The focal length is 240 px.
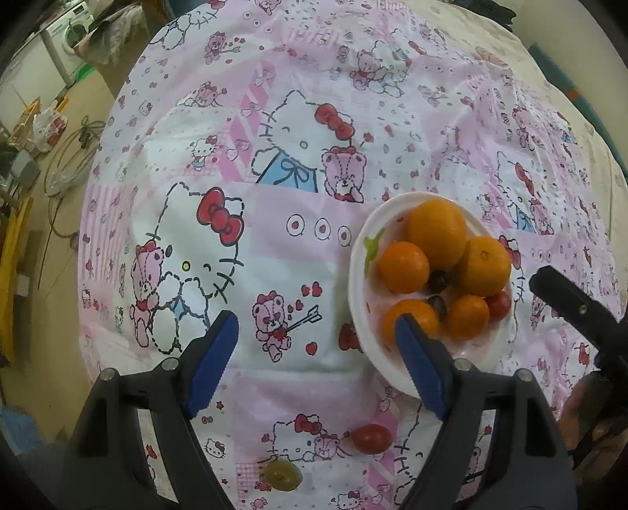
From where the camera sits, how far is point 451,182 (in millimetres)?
249

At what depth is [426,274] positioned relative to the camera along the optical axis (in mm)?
183

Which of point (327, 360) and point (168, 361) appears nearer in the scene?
point (168, 361)

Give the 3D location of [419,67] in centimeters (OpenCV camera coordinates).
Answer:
(17.0, -30.2, 28.3)

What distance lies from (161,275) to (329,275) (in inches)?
5.17

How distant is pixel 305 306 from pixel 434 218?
127 mm

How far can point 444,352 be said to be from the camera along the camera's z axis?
0.250 feet

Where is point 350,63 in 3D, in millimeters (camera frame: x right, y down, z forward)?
(46, -251, 249)

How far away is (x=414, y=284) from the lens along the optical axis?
0.602ft

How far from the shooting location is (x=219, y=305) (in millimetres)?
167

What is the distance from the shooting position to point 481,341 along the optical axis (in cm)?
19.4

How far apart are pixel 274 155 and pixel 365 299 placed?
0.483 ft

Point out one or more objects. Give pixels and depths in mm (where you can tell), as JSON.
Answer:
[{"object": "cartoon-cat sheet", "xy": [274, 165], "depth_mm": 201}, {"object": "washing machine", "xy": [72, 37]}, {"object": "pink cartoon-print cloth", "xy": [274, 219], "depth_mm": 188}]

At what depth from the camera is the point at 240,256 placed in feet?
0.575

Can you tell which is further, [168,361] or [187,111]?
[187,111]

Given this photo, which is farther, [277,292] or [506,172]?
[506,172]

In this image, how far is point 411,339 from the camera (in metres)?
0.091

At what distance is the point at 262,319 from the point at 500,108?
0.507 metres
